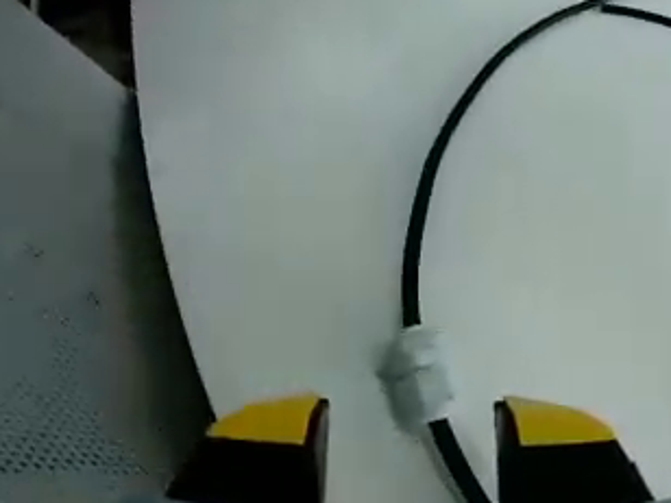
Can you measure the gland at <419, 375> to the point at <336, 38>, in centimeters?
22.0

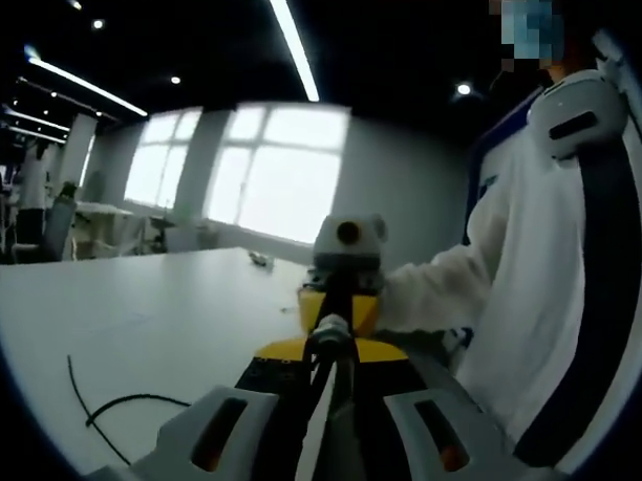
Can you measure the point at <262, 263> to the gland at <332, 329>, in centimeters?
159.1

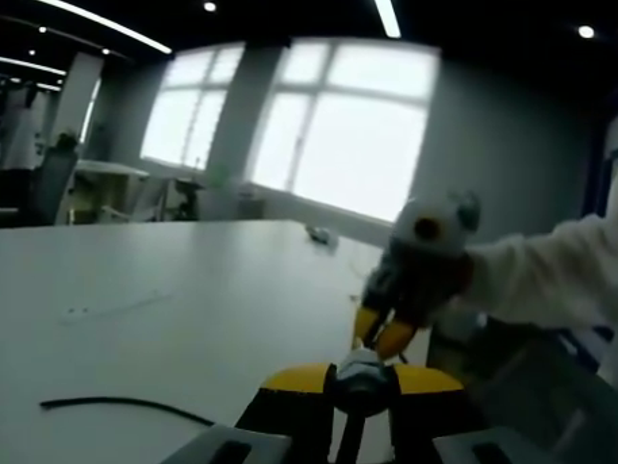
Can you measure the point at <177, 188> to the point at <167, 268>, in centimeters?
239.0

